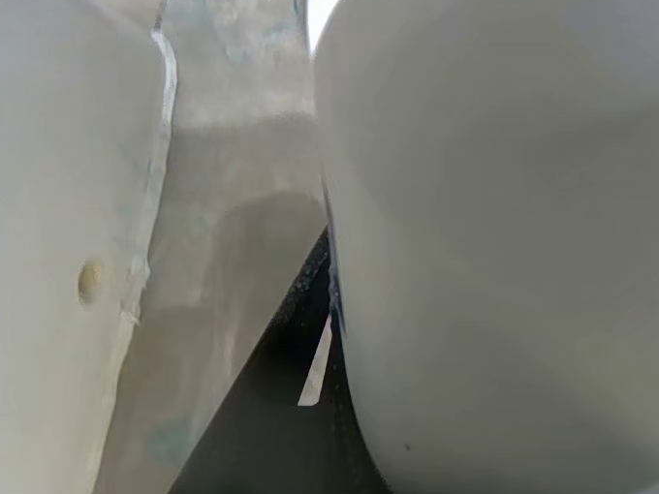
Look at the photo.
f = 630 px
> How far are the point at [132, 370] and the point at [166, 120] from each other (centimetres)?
approximately 11.4 centimetres
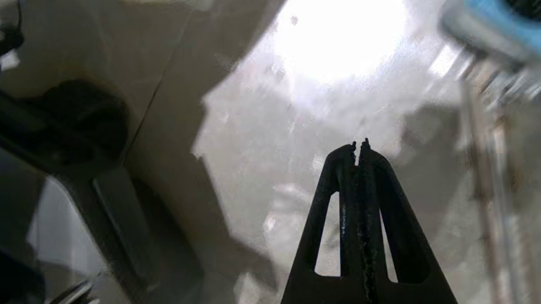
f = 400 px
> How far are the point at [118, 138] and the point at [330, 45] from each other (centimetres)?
approximately 30.7 centimetres
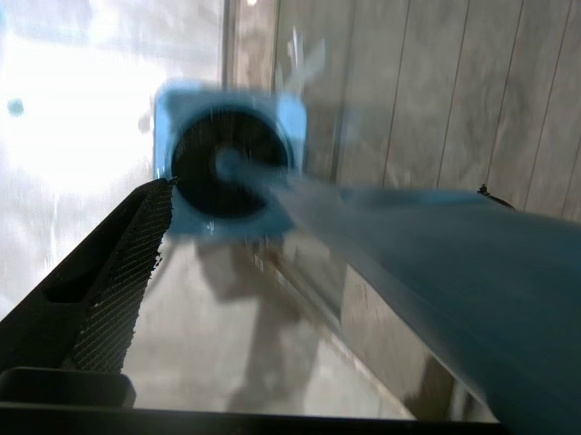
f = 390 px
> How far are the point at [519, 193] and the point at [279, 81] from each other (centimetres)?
approximately 38.5 centimetres
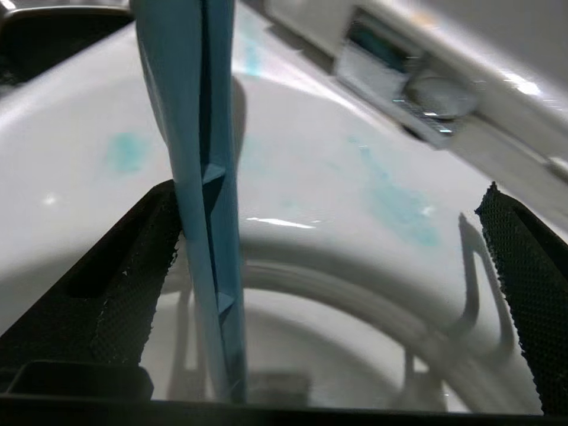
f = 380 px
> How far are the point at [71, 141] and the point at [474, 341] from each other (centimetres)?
approximately 16.7 centimetres
